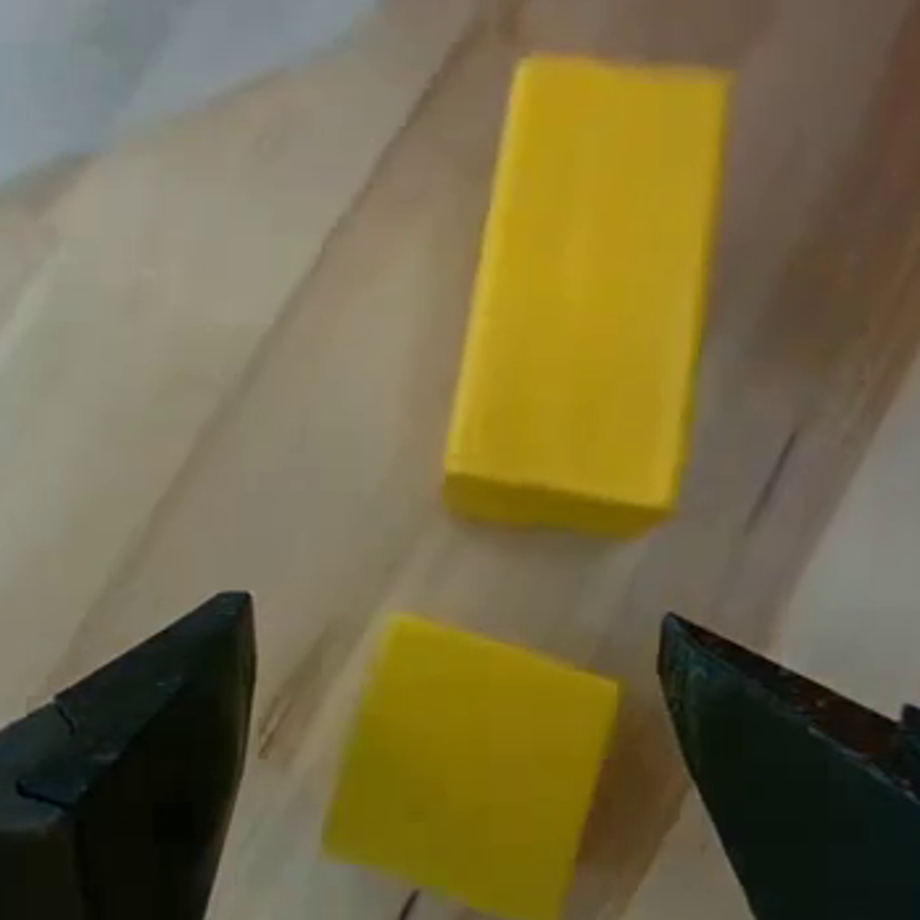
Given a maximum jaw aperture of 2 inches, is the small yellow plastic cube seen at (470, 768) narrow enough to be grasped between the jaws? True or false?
true
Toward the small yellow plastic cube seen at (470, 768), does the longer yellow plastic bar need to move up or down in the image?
down
